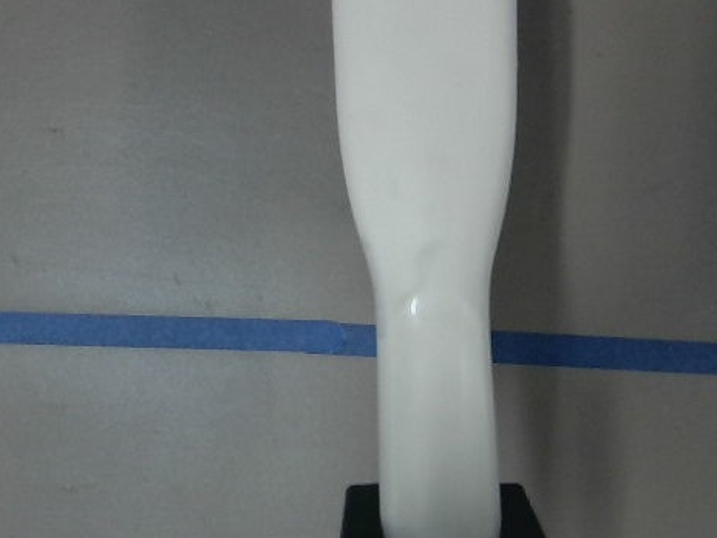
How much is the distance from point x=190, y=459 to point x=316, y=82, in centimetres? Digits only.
12
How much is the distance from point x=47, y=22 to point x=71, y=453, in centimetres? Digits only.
13
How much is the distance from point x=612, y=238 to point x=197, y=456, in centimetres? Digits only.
14
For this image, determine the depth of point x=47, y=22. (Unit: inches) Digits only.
8
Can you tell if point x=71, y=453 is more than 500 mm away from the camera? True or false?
False.
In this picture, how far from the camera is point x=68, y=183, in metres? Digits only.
0.21
